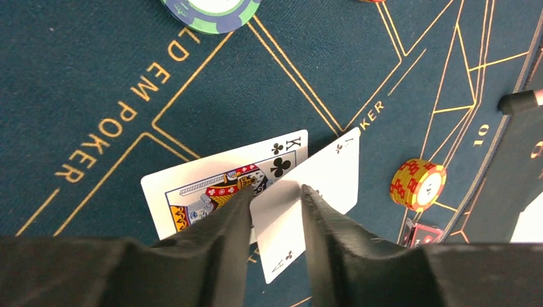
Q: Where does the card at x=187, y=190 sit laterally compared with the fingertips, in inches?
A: left 1.6
